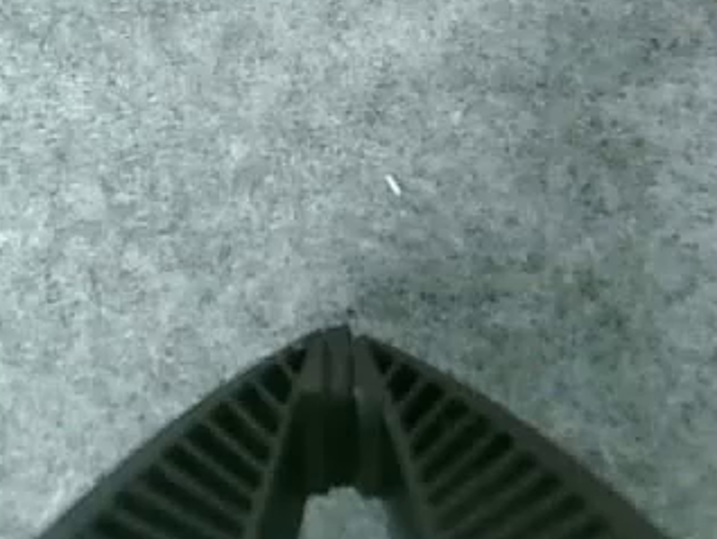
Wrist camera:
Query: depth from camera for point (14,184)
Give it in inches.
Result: 6.6 in
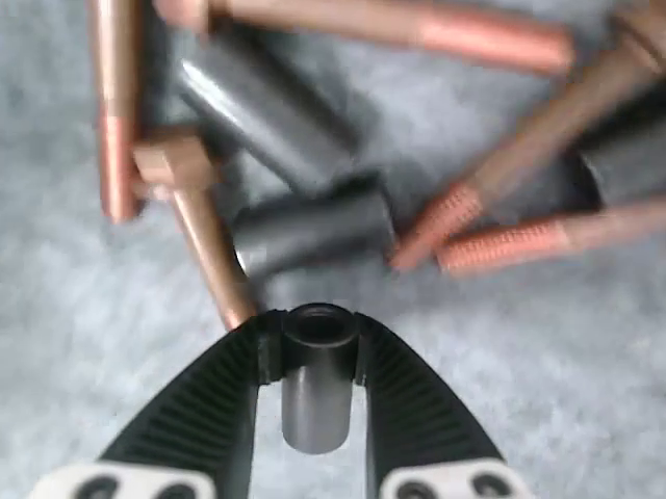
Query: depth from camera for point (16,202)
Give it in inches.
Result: 4.6 in
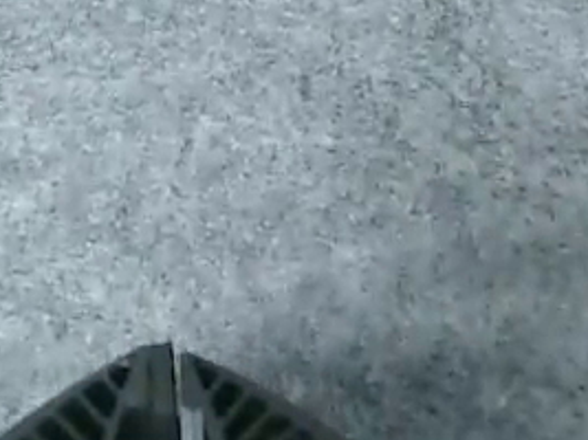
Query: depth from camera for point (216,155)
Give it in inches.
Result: 7.9 in
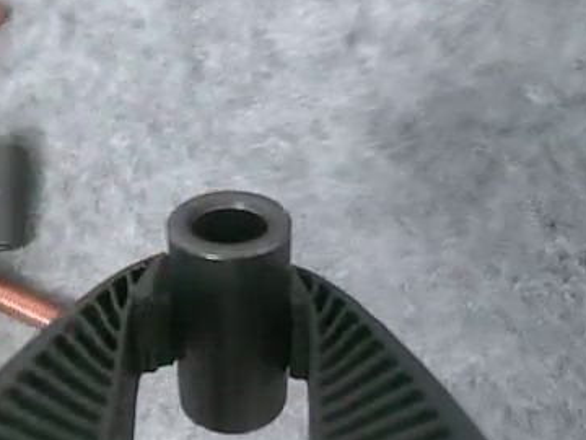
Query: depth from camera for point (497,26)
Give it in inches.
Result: 8.8 in
